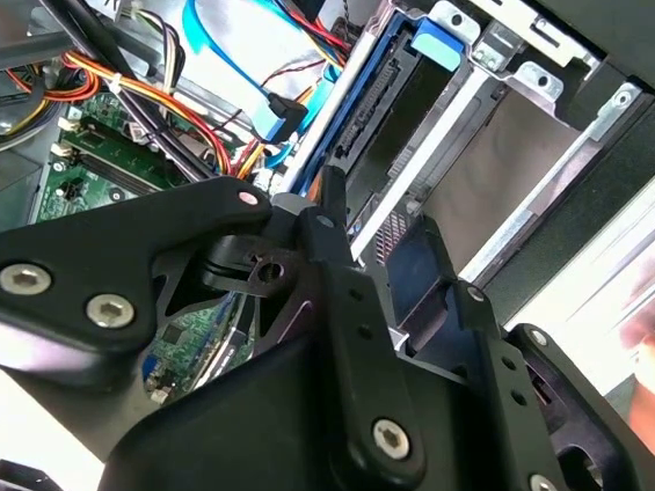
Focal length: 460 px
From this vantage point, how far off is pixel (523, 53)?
Maybe 15.0cm.
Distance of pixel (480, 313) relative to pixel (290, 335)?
Straight line: 5.0cm.
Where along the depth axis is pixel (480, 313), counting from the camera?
Close to 11.6cm.
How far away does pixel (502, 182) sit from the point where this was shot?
About 23.6cm.
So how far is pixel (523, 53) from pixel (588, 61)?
2.1cm or so.
